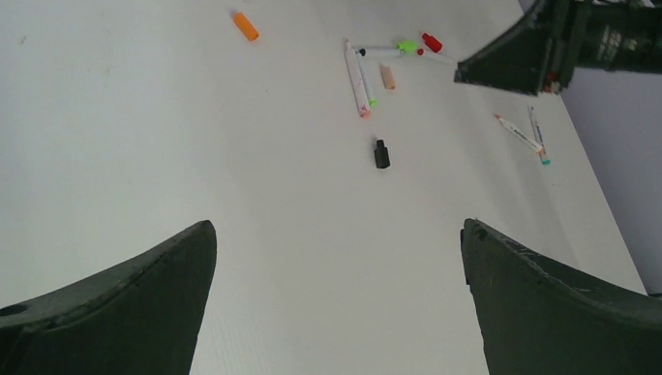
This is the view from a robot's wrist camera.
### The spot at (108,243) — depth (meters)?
Approx. 0.316 m.

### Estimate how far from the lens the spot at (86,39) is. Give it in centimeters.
Approx. 35.7 cm.

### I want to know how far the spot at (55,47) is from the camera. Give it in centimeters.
Approx. 34.1 cm.

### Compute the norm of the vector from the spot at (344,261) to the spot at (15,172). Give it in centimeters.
Approx. 27.9 cm.

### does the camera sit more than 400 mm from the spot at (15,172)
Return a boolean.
False

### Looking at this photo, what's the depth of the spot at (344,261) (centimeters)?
Approx. 42.0 cm.

